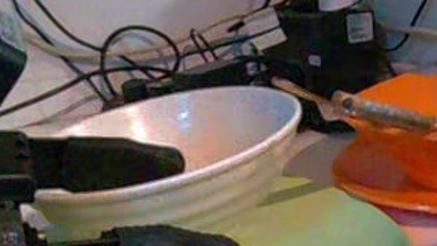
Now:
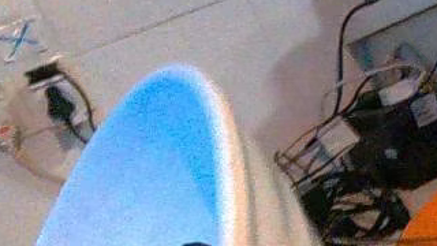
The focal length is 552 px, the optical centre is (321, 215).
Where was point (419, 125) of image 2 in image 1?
[350, 40]
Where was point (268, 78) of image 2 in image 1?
out of view
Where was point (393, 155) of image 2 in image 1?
[317, 62]
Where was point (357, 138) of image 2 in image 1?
[283, 37]
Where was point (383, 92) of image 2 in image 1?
out of view
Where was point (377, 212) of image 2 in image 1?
hidden
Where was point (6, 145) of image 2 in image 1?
out of view
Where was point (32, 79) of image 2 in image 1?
out of view
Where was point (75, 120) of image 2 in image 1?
out of view
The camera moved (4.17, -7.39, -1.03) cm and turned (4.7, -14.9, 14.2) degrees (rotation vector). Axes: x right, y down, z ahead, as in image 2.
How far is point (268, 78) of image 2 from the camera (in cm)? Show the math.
Match in image 1: out of view, so can't triangulate
Estimated depth ≈ 83.9 cm
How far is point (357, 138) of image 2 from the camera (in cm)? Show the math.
Match in image 1: (283, 37)
Lens distortion: small
With the camera's turn undone = (283, 37) rotated by (-4.7, 14.9, -14.2) degrees = (389, 81)
Disparity in y = 81 − 138 = -57 px
Pixels from centre = 81 − 215 = -134 px
Depth = (focal length × move down − pixels from centre × move ahead) / disparity = (552 × (-7.39) − (-134) × (-1.03)) / (-57) = (-4079.28 − 138.02) / (-57) = -4217.3 / (-57) = 74.0 cm
